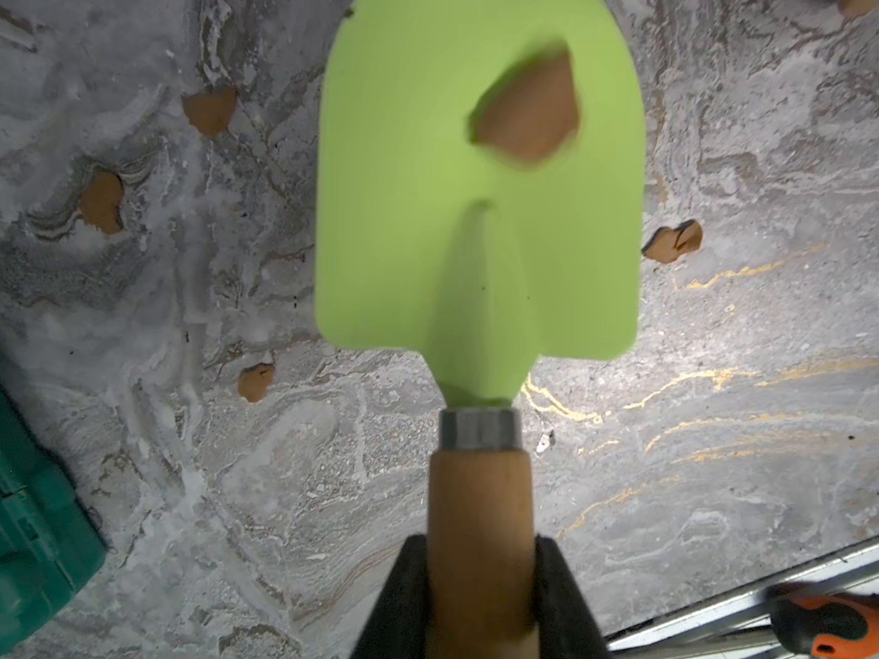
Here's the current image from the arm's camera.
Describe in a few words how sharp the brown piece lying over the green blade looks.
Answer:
Blurry, with soft edges
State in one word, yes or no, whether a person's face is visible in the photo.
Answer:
No
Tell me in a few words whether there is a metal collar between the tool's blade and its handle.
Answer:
Yes, a silvery metal collar
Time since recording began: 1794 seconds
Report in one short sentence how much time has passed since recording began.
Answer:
1794 seconds have passed since recording began.
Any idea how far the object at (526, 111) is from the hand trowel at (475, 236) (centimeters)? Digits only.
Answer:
2.8
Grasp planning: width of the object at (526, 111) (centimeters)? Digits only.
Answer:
2.4
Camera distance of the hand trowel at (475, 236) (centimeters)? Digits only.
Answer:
9.2
